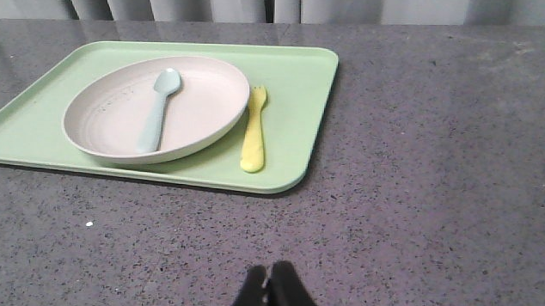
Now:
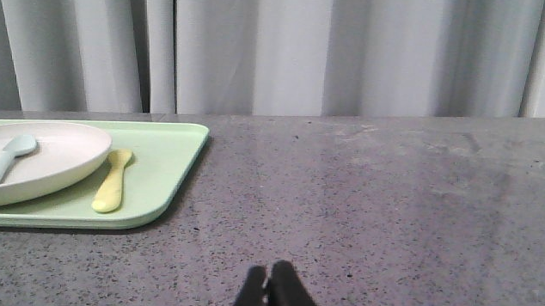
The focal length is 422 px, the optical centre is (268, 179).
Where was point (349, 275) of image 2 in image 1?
[485, 272]
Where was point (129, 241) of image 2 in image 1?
[276, 208]
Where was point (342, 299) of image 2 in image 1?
[476, 300]
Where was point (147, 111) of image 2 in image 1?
[271, 19]
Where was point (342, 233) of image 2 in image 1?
[480, 215]
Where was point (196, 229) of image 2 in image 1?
[333, 197]
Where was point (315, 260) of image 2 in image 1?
[451, 250]
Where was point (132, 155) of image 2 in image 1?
[266, 94]
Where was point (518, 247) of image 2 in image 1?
out of view
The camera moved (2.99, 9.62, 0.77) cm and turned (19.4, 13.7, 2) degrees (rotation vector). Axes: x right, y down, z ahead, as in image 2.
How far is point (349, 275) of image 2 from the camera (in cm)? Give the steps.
Match in image 1: (485, 272)
Lens distortion: small
Without the rotation = (485, 272) rotated by (-19.4, -13.7, -2) degrees = (394, 417)
Parallax in y = 417 - 275 = 142 px
Pixels from centre = 417 - 179 = 238 px
Depth = (focal length * move down - pixels from centre * move ahead) / parallax = (422 * 9.62 - 238 * 0.77) / 142 = (4059.64 - 183.26) / 142 = 3876.38 / 142 = 27.3 cm
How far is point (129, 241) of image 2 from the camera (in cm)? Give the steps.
Match in image 1: (276, 208)
Lens distortion: small
Without the rotation = (276, 208) rotated by (-19.4, -13.7, -2) degrees = (173, 366)
Parallax in y = 366 - 241 = 125 px
Pixels from centre = 366 - 179 = 187 px
Depth = (focal length * move down - pixels from centre * move ahead) / parallax = (422 * 9.62 - 187 * 0.77) / 125 = (4059.64 - 143.99) / 125 = 3915.65 / 125 = 31.3 cm
